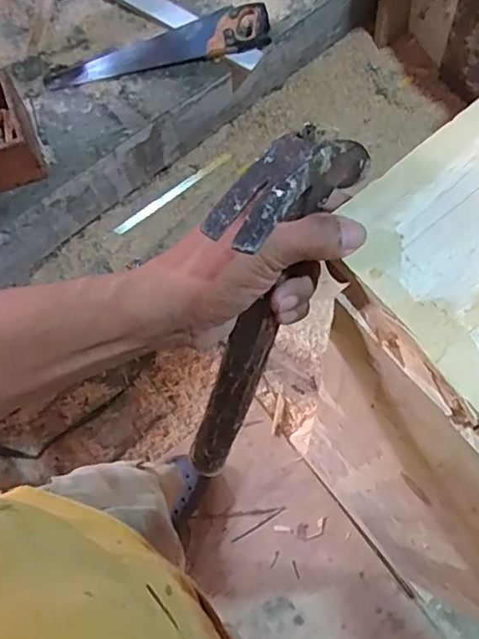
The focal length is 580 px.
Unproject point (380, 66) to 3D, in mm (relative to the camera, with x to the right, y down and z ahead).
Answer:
(381, -683, 1519)

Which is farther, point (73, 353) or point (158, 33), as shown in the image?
point (158, 33)

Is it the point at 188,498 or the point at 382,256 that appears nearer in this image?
the point at 382,256

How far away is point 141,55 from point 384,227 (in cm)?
111.3

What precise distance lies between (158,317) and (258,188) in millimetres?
88

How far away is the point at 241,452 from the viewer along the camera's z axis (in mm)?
1324

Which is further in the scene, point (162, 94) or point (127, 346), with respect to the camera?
point (162, 94)

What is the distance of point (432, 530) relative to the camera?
56.6 cm

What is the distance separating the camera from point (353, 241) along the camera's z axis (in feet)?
0.990

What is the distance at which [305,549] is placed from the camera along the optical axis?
125.2 cm

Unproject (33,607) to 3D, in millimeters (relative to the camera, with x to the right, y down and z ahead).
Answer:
(-81, 113, 240)

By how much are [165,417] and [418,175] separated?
3.697 feet

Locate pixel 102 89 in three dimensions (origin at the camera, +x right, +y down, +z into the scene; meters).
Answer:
(-0.295, -0.494, 1.237)

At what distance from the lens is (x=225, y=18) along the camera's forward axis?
47.95 inches

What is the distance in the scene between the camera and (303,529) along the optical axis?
49.65 inches

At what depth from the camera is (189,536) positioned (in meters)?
1.272

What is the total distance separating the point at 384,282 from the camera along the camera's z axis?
29.9 centimetres

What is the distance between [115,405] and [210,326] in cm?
108.7

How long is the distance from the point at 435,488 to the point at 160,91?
1.055 m

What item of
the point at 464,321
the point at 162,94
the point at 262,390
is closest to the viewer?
the point at 464,321

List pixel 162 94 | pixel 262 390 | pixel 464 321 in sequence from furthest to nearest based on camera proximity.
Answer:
pixel 262 390
pixel 162 94
pixel 464 321

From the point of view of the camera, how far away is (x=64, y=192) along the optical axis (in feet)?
3.930

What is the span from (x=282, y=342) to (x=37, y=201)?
2.074 ft
